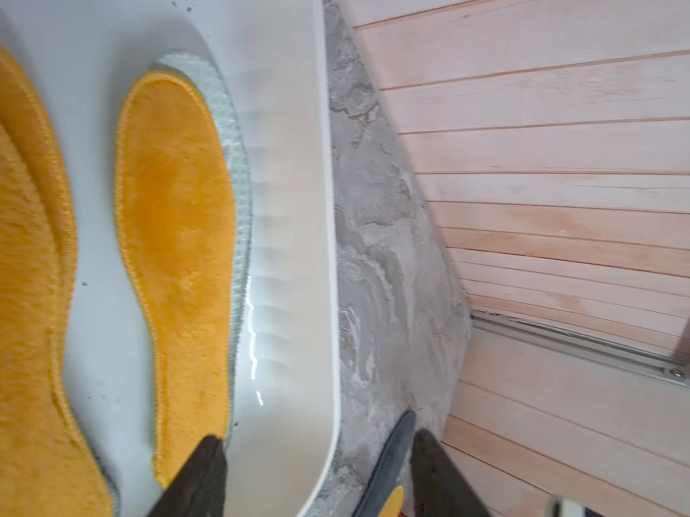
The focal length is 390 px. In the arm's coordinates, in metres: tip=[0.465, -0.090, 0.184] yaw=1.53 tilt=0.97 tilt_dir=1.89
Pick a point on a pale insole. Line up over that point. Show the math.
Pale insole: pixel (237, 144)
Spot straight below the gripper: (75, 316)
Gap right in the picture ≈ 0.103 m
Gap up in the picture ≈ 0.074 m
Picture right, in the arm's axes = (cos(yaw), sin(yaw)) = (cos(1.53), sin(1.53)) = (0.041, 0.999)
Picture up, in the arm's axes = (-sin(yaw), cos(yaw)) = (-0.999, 0.041)
Move = gap right × picture right + gap up × picture up = 0.103 × (0.041, 0.999) + 0.074 × (-0.999, 0.041) = (-0.070, 0.106) m
Target = tip + move = (0.465, -0.090) + (-0.070, 0.106) = (0.395, 0.016) m
Distance to move = √((-0.070)² + 0.106²) = 0.127 m
Lined up before the move (within 0.02 m)? 0.127 ≥ 0.02, so no
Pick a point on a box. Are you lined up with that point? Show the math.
Box: pixel (293, 54)
Spot straight below the gripper: (75, 316)
Gap right in the picture ≈ 0.112 m
Gap up in the picture ≈ 0.121 m
Picture right, in the arm's axes = (cos(yaw), sin(yaw)) = (cos(1.53), sin(1.53)) = (0.041, 0.999)
Picture up, in the arm's axes = (-sin(yaw), cos(yaw)) = (-0.999, 0.041)
Move = gap right × picture right + gap up × picture up = 0.112 × (0.041, 0.999) + 0.121 × (-0.999, 0.041) = (-0.116, 0.117) m
Target = tip + move = (0.465, -0.090) + (-0.116, 0.117) = (0.349, 0.027) m
Distance to move = √((-0.116)² + 0.117²) = 0.165 m
Lined up (within 0.02 m)? 0.165 ≥ 0.02, so no
